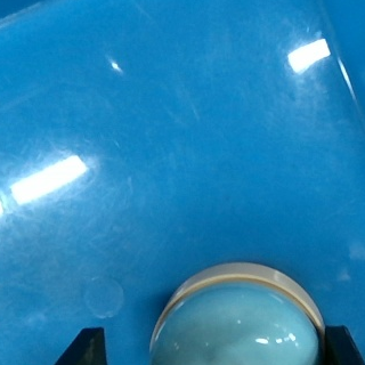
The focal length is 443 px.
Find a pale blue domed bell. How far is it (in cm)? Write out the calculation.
Position in the image: (234, 354)
Edge pixels: (149, 356), (324, 356)
Span in pixels = 324 - 149 = 175 px
Real span ≈ 5.7 cm
Depth = focal length × real span / span in pixels = 443 × 5.7 / 175 = 14.4 cm
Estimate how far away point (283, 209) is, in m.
0.161
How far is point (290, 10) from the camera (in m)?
0.154
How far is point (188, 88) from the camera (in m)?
0.158
